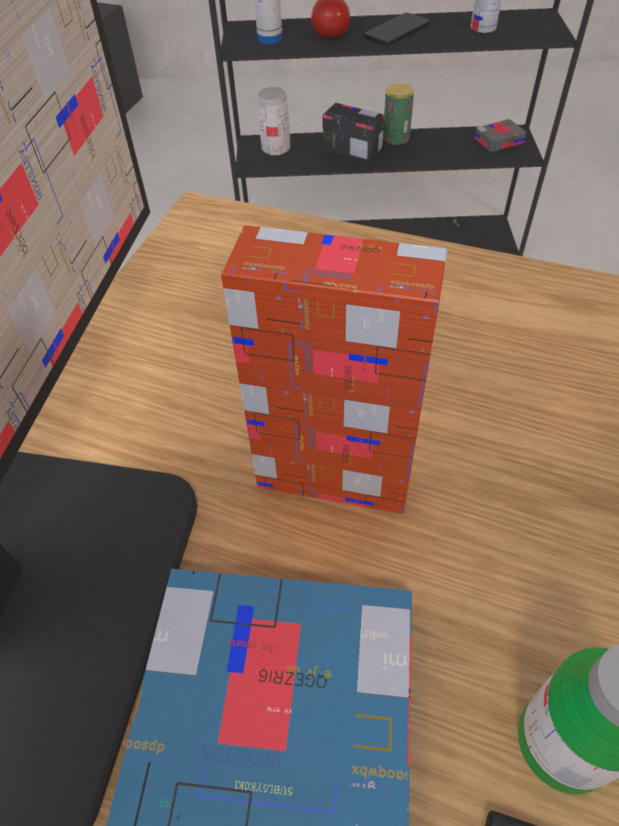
> is pixel (222, 641) more distant from the lens than pixel (91, 327)
no
> Between pixel (17, 459) and the box at (332, 359), which is further from where the shot was taken?
pixel (17, 459)
> How far are pixel (129, 646) and the box at (332, 359) from each other? No need to be exact.
20 cm
> I'm wondering how far pixel (288, 689) is from pixel (91, 327). No need to be exact.
34 cm
> is pixel (299, 760) closer than 20 cm to the camera
no
